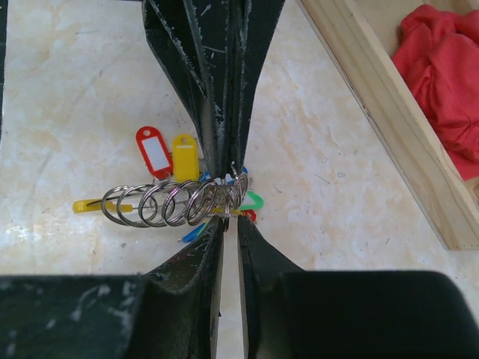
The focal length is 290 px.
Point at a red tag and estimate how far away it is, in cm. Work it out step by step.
Location: (150, 141)
Opposite edges: (143, 157), (166, 147)
Size in pixels = sqrt((166 - 143)^2 + (157 - 147)^2) = 25 px
Physical size: about 2.1 cm
Distance = focal length * physical size / size in pixels = 290 * 2.1 / 25 = 24.4 cm
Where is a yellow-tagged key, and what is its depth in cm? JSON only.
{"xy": [185, 142], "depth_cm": 22.6}
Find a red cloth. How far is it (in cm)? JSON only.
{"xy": [436, 59], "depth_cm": 31.8}
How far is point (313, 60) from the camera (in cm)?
34.4
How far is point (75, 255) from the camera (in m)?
0.221
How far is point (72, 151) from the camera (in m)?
0.236
